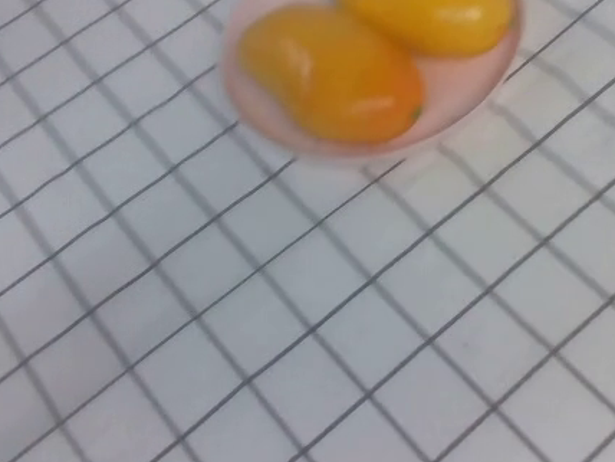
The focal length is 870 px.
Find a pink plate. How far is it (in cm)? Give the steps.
Pixel: (460, 84)
Opposite edges: (221, 56), (521, 30)
Size in pixels = √((521 - 221)² + (56 - 30)²) = 301 px
True size ≈ 18.1 cm
Distance from the camera = focal length × true size / size in pixels = 870 × 18.1 / 301 = 52.3 cm
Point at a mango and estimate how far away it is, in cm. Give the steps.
Pixel: (348, 85)
Opposite edges: (298, 124), (364, 25)
Size in pixels = √((364 - 298)² + (124 - 25)²) = 119 px
True size ≈ 6.6 cm
Distance from the camera = focal length × true size / size in pixels = 870 × 6.6 / 119 = 48.3 cm
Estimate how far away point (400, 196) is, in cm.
48.9
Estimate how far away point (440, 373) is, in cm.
43.2
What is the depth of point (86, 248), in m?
0.49
